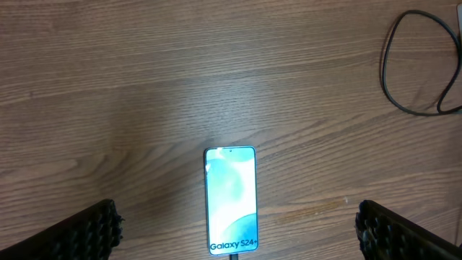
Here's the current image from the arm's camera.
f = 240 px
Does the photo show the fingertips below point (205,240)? no
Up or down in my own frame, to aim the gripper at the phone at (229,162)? down
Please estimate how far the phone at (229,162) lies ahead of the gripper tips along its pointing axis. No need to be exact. 22 cm
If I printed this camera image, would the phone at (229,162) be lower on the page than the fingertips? no
